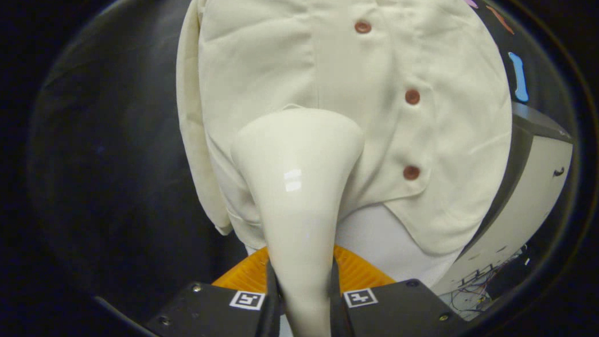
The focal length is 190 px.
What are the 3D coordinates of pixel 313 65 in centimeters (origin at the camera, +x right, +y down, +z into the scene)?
(1.1, -10.2, 13.7)

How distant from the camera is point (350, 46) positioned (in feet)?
0.41

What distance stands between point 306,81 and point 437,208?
20.7cm

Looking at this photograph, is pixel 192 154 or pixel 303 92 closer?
pixel 303 92

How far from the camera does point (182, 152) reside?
35.6 centimetres

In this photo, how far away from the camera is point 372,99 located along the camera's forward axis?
13.8 cm

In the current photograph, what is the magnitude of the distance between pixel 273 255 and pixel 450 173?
0.19 meters

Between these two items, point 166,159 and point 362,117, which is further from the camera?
point 166,159

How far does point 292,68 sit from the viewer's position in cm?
14.0

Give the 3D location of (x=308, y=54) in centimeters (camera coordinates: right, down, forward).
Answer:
(0.7, -11.5, 13.3)

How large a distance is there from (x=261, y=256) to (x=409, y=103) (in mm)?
191

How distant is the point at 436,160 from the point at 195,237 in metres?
0.46

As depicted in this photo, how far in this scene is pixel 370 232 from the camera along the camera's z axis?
19.2 centimetres

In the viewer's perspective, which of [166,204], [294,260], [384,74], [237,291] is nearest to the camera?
[237,291]

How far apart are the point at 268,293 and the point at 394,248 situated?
7.17 inches

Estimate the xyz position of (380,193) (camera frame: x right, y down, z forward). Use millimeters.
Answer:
(82, 30, 175)

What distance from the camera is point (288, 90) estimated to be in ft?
0.48

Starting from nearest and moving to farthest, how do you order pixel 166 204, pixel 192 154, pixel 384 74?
1. pixel 384 74
2. pixel 192 154
3. pixel 166 204

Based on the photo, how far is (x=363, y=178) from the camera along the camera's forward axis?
162mm

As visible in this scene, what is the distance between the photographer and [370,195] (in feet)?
0.58

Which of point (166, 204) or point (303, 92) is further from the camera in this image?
point (166, 204)

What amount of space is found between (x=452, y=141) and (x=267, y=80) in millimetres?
194

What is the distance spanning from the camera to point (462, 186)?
0.15 metres
